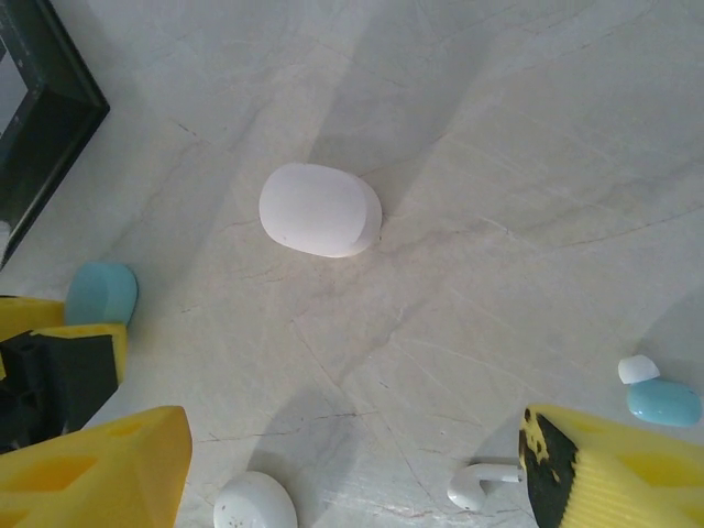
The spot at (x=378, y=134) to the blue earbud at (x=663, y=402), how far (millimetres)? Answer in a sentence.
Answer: The real-world distance between the spot at (x=378, y=134) and the blue earbud at (x=663, y=402) is approximately 158 millimetres.
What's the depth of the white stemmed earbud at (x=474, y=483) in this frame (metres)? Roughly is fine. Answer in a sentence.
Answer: The estimated depth of the white stemmed earbud at (x=474, y=483) from the camera is 0.18 metres.
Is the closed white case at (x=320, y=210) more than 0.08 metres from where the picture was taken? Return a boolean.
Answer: True
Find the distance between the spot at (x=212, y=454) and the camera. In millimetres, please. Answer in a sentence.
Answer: From where the picture was taken, the spot at (x=212, y=454) is about 260 millimetres away.
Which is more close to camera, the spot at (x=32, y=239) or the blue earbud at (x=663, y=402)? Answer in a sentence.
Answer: Of the blue earbud at (x=663, y=402) and the spot at (x=32, y=239), the one nearer the lens is the blue earbud at (x=663, y=402).
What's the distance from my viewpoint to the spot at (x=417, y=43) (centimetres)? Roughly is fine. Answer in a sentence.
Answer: The range from the camera to the spot at (x=417, y=43) is 20 centimetres.
